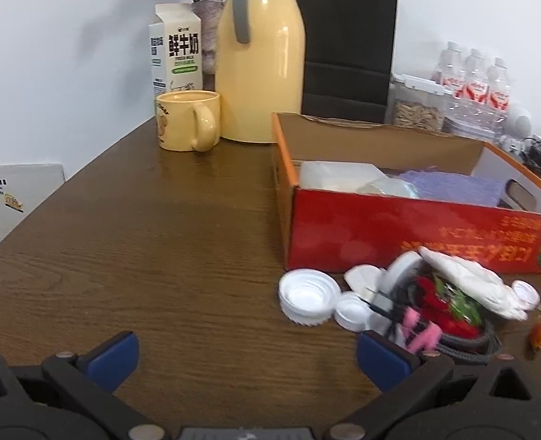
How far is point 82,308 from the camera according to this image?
21.2cm

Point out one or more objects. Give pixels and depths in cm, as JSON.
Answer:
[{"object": "brown table", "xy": [112, 241], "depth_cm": 28.4}, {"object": "yellow thermos jug", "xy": [260, 57], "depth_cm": 45.4}, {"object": "milk carton", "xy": [174, 48], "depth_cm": 52.0}, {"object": "black paper bag", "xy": [347, 34], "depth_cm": 55.1}, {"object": "red packet", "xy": [439, 309], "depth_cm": 18.5}, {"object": "yellow mug", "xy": [186, 121], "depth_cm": 45.5}]

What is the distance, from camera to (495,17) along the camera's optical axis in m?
0.56

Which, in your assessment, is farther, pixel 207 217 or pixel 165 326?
pixel 207 217

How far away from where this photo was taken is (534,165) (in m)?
0.64

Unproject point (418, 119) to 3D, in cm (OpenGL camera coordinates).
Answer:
(28.1, 19.4, -59.2)

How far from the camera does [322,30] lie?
1.825 ft

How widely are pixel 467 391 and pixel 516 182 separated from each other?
1.349 ft

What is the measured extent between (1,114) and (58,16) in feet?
1.20

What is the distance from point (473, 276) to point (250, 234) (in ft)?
0.62

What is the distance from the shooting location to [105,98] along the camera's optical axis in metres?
0.75

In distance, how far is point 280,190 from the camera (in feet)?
1.00

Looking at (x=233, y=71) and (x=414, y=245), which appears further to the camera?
(x=233, y=71)

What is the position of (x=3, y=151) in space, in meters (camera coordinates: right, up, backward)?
(-0.837, 0.239, -0.830)

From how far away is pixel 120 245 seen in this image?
0.28m

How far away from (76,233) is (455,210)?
33.1 cm

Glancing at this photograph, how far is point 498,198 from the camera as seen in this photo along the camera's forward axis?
33.6 centimetres

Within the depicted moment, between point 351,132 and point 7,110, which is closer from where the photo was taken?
point 351,132
